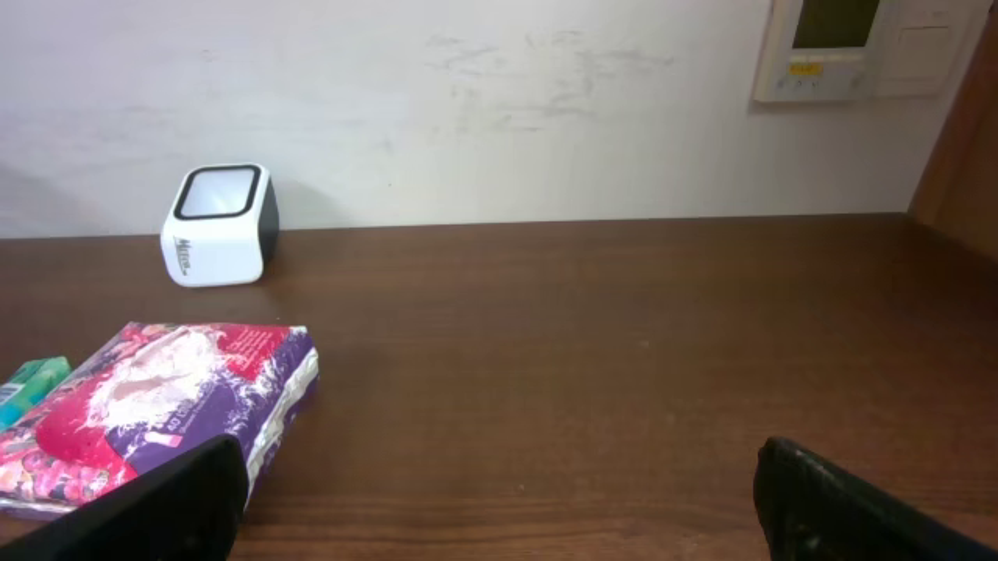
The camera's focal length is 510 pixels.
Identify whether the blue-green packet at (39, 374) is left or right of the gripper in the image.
left
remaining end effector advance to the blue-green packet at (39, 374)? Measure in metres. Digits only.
0.177
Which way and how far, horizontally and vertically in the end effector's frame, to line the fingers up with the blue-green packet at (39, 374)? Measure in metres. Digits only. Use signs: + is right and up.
(-0.276, -0.107)
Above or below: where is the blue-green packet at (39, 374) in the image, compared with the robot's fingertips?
above
